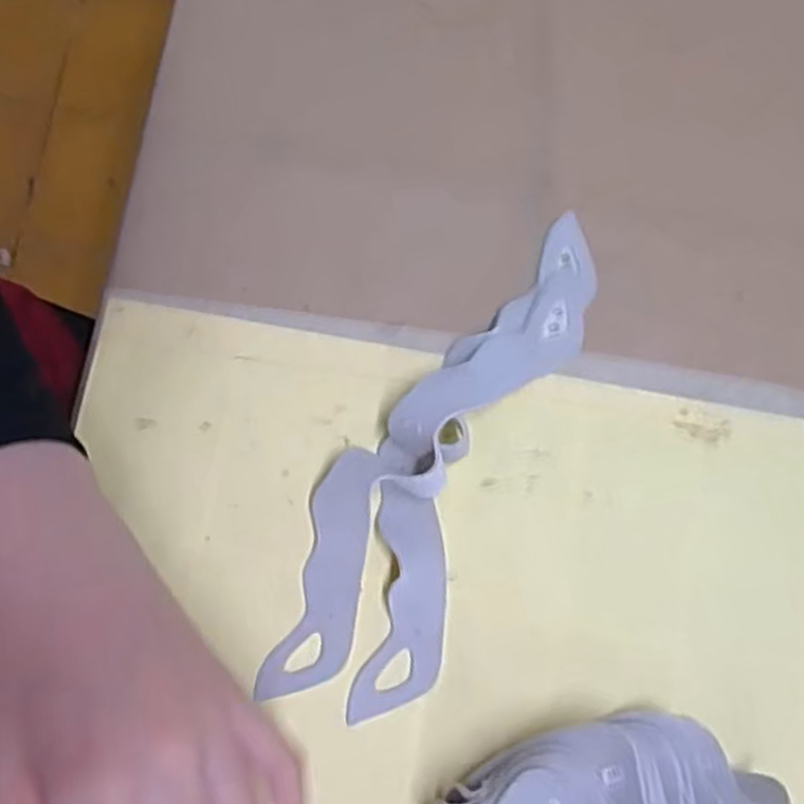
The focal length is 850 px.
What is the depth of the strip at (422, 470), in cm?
33.6
